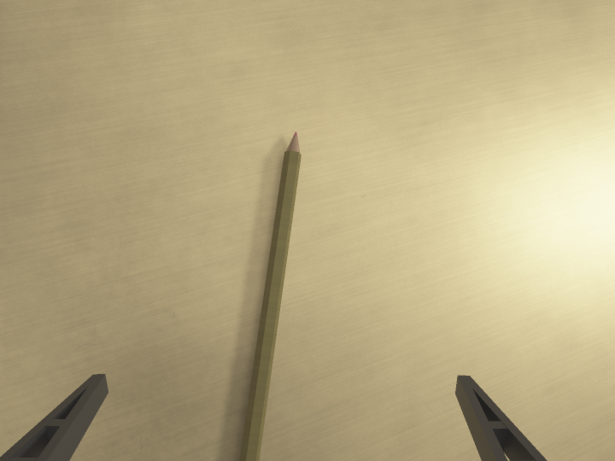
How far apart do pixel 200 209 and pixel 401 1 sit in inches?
5.55

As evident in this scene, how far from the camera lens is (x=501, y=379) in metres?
0.21

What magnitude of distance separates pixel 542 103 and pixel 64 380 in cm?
24.9

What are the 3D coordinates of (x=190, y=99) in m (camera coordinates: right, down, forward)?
(-0.048, -0.054, 0.199)

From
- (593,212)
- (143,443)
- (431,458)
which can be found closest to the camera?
(143,443)

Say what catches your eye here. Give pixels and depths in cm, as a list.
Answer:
- pencil (271, 305): 18.8 cm

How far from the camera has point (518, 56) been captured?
0.24 meters

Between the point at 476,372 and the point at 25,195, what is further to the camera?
the point at 476,372

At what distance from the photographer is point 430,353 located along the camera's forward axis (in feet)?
0.69

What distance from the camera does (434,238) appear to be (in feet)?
0.71

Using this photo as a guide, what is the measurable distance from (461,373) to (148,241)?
14.4 cm

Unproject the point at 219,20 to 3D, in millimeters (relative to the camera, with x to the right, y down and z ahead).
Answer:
(-38, -91, 208)

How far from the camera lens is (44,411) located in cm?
16.9

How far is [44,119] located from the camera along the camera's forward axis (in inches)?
7.23

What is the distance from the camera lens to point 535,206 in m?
0.23

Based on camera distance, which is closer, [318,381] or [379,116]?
[318,381]

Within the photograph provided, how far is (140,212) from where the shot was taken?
0.615ft

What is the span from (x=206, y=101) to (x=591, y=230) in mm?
196
